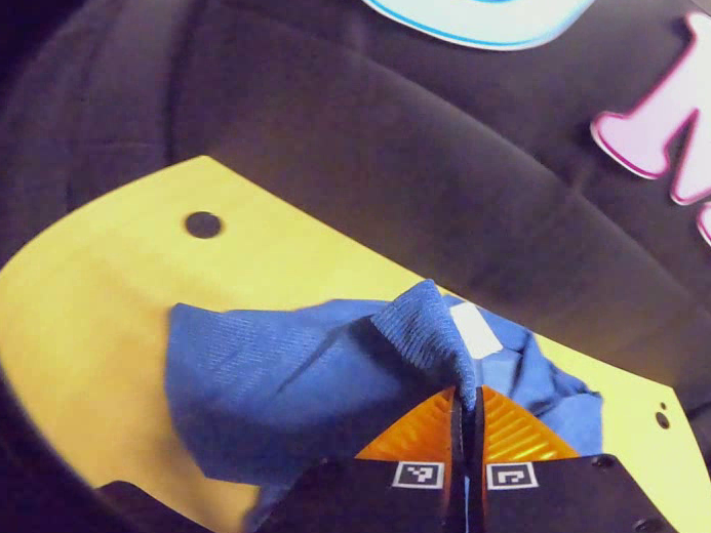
Guess how far the point at (334,47) is from the lens. (in inches) Answer: 12.0
Given the point at (601,140) and the point at (409,459), return the one farther from the camera. Answer: point at (601,140)
As seen in the photo, which lies farther from the camera: the point at (567,55) or the point at (353,220)? Answer: point at (353,220)
What's the z-distance of the point at (616,209) from the camera (inches)? Answer: 12.2
what is distance of the point at (696,95) to the camera
(in inches) Answer: 6.8
Compute the norm of the vector from the point at (409,459) to the point at (567,55). (in inches) Answer: 16.3
